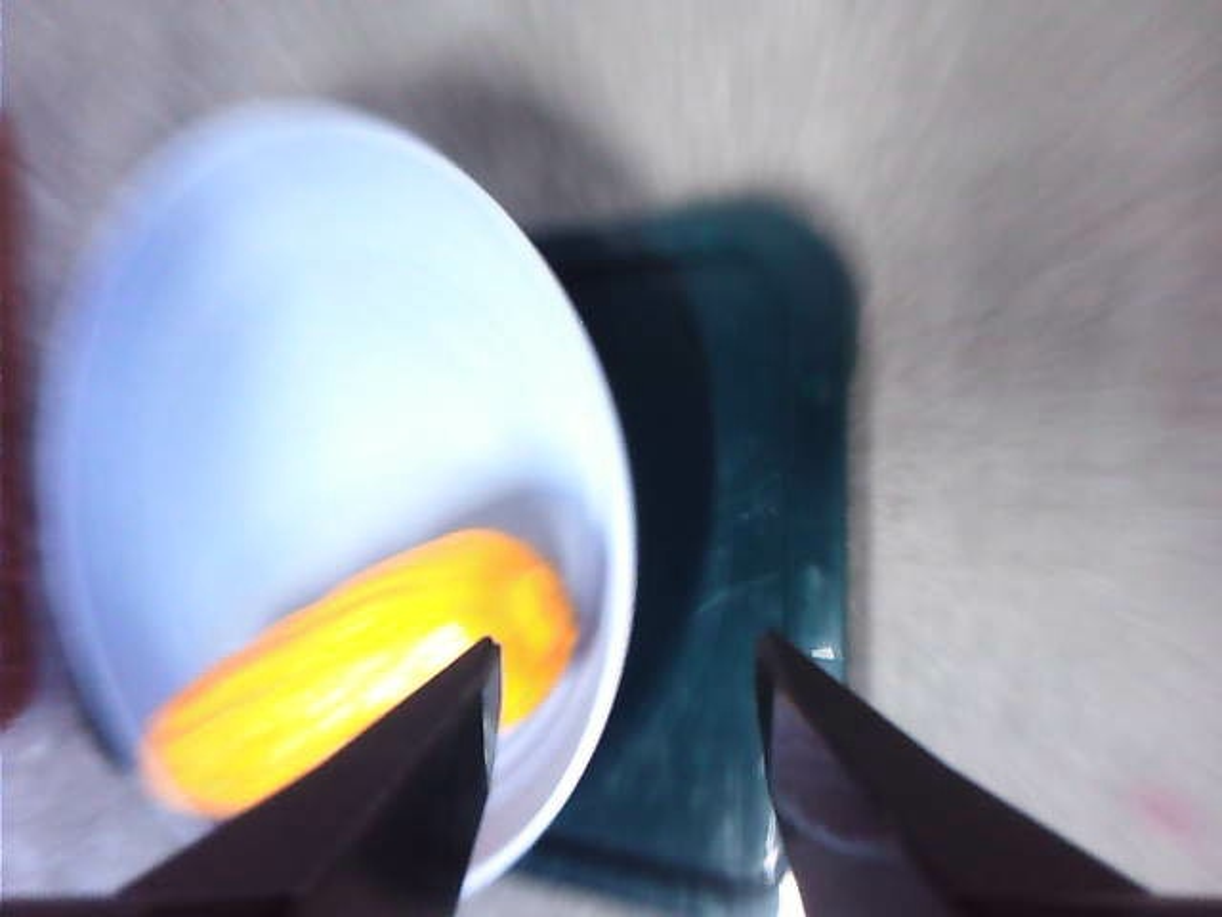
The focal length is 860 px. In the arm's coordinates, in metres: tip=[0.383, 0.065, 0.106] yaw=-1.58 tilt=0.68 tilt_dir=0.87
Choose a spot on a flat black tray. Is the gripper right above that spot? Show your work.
Flat black tray: pixel (745, 537)
Where the gripper would land: (804, 608)
Gap right in the picture ≈ -0.013 m
Gap up in the picture ≈ 0.015 m
Picture right, in the arm's axes = (cos(yaw), sin(yaw)) = (cos(-1.58), sin(-1.58)) = (-0.009, -1.000)
Picture up, in the arm's axes = (-sin(yaw), cos(yaw)) = (1.000, -0.009)
Move = gap right × picture right + gap up × picture up = -0.013 × (-0.009, -1.000) + 0.015 × (1.000, -0.009) = (0.015, 0.013) m
New position = tip + move = (0.383, 0.065) + (0.015, 0.013) = (0.398, 0.078) m
Length of the move = √(0.015² + 0.013²) = 0.01985 m
Lined up (within 0.02 m)? 0.01985 < 0.02, so yes
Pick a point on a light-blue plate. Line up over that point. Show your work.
Light-blue plate: pixel (270, 344)
Where the gripper would land: (804, 608)
Gap right in the picture ≈ -0.156 m
Gap up in the picture ≈ 0.067 m
Picture right, in the arm's axes = (cos(yaw), sin(yaw)) = (cos(-1.58), sin(-1.58)) = (-0.009, -1.000)
Picture up, in the arm's axes = (-sin(yaw), cos(yaw)) = (1.000, -0.009)
Move = gap right × picture right + gap up × picture up = -0.156 × (-0.009, -1.000) + 0.067 × (1.000, -0.009) = (0.068, 0.155) m
New position = tip + move = (0.383, 0.065) + (0.068, 0.155) = (0.451, 0.220) m
Length of the move = √(0.068² + 0.155²) = 0.169 m
Lined up before the move (within 0.02 m)? 0.169 ≥ 0.02, so no
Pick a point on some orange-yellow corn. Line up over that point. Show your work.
Orange-yellow corn: pixel (354, 665)
Where the gripper would land: (804, 608)
Gap right in the picture ≈ -0.084 m
Gap up in the picture ≈ -0.014 m
Picture right, in the arm's axes = (cos(yaw), sin(yaw)) = (cos(-1.58), sin(-1.58)) = (-0.009, -1.000)
Picture up, in the arm's axes = (-sin(yaw), cos(yaw)) = (1.000, -0.009)
Move = gap right × picture right + gap up × picture up = -0.084 × (-0.009, -1.000) + (-0.014) × (1.000, -0.009) = (-0.013, 0.084) m
New position = tip + move = (0.383, 0.065) + (-0.013, 0.084) = (0.370, 0.149) m
Length of the move = √((-0.013)² + 0.084²) = 0.085 m
Lined up before the move (within 0.02 m)? 0.085 ≥ 0.02, so no
